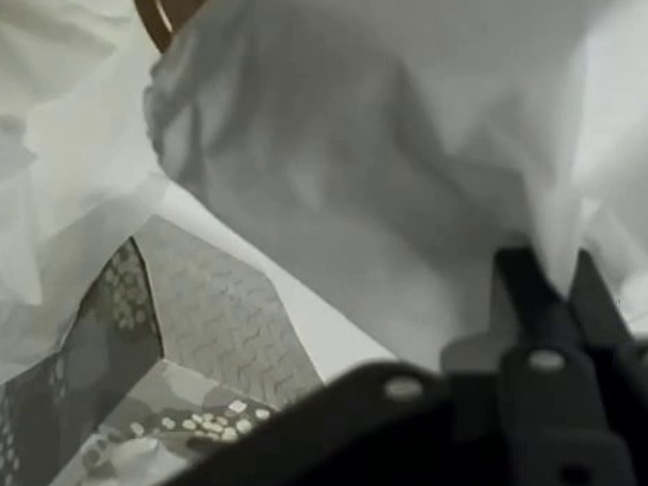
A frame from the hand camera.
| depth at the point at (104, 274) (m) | 0.46 |
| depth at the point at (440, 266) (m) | 0.17 |
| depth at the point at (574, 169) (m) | 0.16 |
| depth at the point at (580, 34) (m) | 0.16 |
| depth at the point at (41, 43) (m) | 0.41 |
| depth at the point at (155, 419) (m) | 0.42 |
